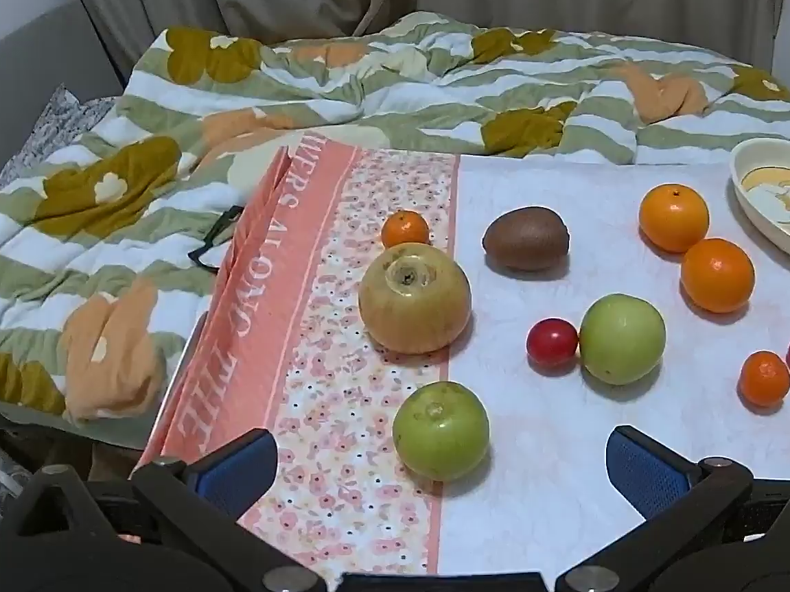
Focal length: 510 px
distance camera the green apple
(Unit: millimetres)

255 mm

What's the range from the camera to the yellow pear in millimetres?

306 mm

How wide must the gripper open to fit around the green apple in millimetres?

51 mm

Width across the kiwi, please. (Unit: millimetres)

64 mm

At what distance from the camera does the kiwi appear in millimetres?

363 mm

